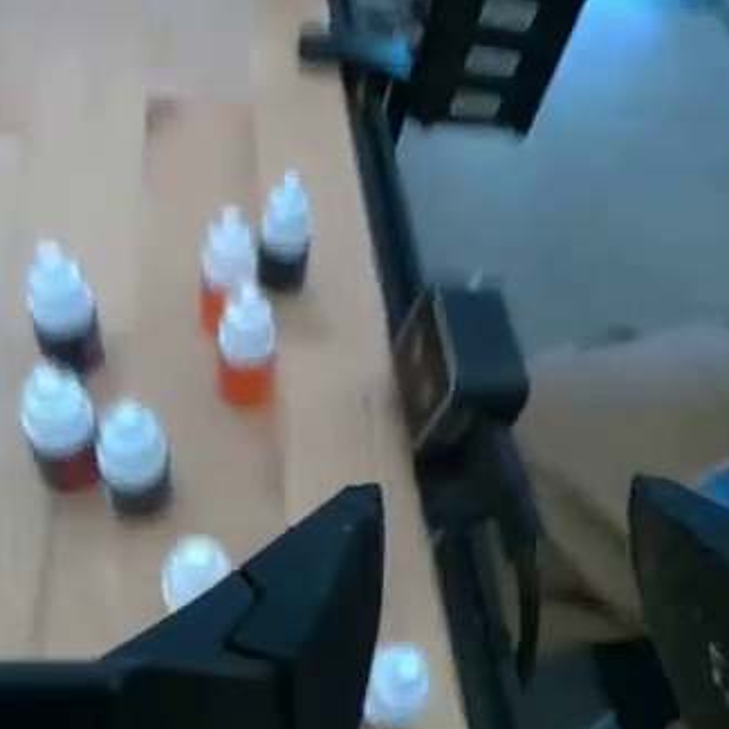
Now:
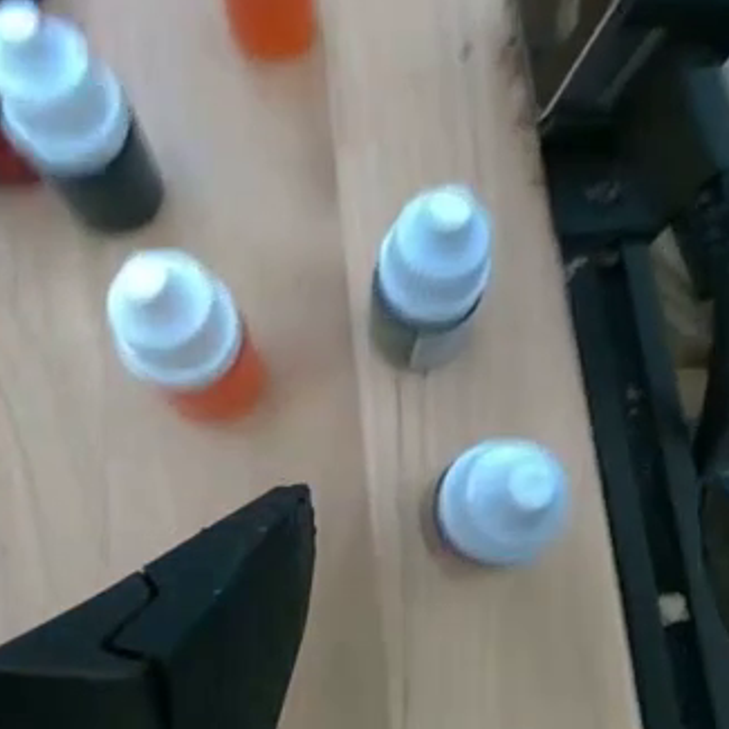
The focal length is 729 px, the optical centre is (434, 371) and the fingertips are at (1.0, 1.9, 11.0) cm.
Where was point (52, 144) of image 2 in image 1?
[129, 474]
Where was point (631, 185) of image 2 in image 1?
[468, 490]
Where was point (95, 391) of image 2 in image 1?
[121, 624]
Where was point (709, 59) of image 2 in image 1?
[502, 424]
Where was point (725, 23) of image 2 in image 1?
[508, 408]
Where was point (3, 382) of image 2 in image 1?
[57, 619]
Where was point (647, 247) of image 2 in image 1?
[483, 527]
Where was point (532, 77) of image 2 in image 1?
[407, 421]
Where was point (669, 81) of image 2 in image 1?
[483, 435]
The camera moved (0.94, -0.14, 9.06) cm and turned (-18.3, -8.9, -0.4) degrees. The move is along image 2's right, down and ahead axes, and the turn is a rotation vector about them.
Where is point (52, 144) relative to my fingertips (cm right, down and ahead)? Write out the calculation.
Same point in image 1: (129, 474)
Lens distortion: small
Corrected for the turn = (129, 474) rotated by (18.3, 8.9, 0.4) degrees = (254, 238)
Parallax in x = 254 − 52 = 202 px
Pixels from centre = 254 − 434 = -180 px
Depth = (focal length × move right − pixels from centre × move ahead) ÷ parallax = (729 × 0.94 − (-180) × 9.06) ÷ 202 = (685.26 − (-1630.8)) ÷ 202 = 2316.06 ÷ 202 = 11.5 cm
Right of the camera = (x − centre x) × depth ÷ focal length = (52 − 434) × 11.5 ÷ 729 = -6.0 cm
Down from the camera = (y − centre y) × depth ÷ focal length = (144 − 371) × 11.5 ÷ 729 = -3.6 cm
Offset = (right, down, depth) − fingertips = (-6.0, -3.6, 11.5) − (1.0, 1.9, 11.0) = (-7.0, -5.5, 0.5) cm
Would closing now pinch that exact spot? no
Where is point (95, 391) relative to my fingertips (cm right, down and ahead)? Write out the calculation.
Same point in image 1: (121, 624)
Lens distortion: small
Corrected for the turn = (121, 624) rotated by (18.3, 8.9, 0.4) degrees = (260, 374)
Parallax in x = 260 − 95 = 165 px
Pixels from centre = 260 − 434 = -174 px
Depth = (focal length × move right − pixels from centre × move ahead) ÷ parallax = (729 × 0.94 − (-174) × 9.06) ÷ 165 = (685.26 − (-1576.44)) ÷ 165 = 2261.7 ÷ 165 = 13.7 cm
Right of the camera = (x − centre x) × depth ÷ focal length = (95 − 434) × 13.7 ÷ 729 = -6.4 cm
Down from the camera = (y − centre y) × depth ÷ focal length = (391 − 371) × 13.7 ÷ 729 = 0.4 cm
Offset = (right, down, depth) − fingertips = (-6.4, 0.4, 13.7) − (1.0, 1.9, 11.0) = (-7.4, -1.5, 2.7) cm
Would closing now pinch that exact spot? no
